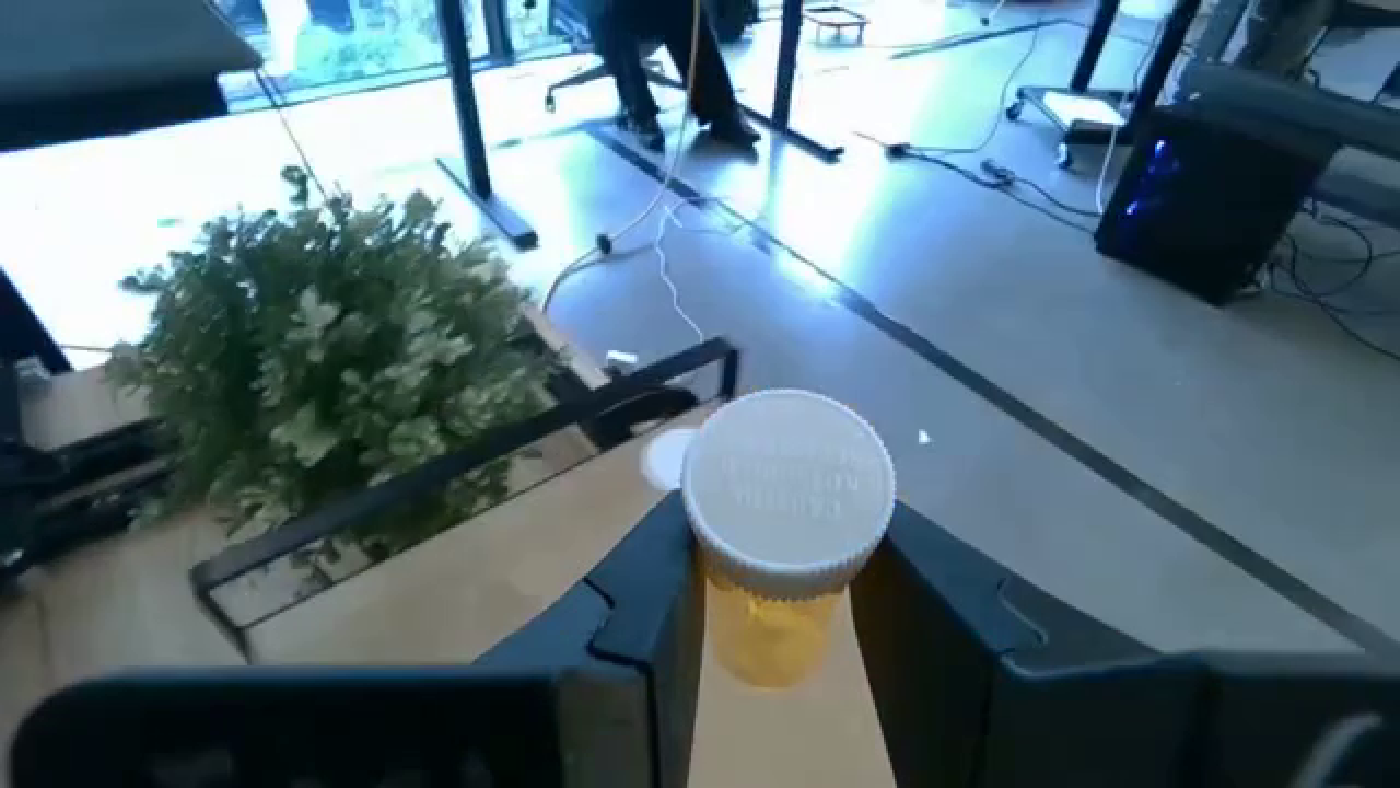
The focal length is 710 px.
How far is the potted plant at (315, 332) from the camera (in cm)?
29.0
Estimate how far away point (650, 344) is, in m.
1.941
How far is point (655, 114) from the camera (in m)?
2.958
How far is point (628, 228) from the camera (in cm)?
239.6
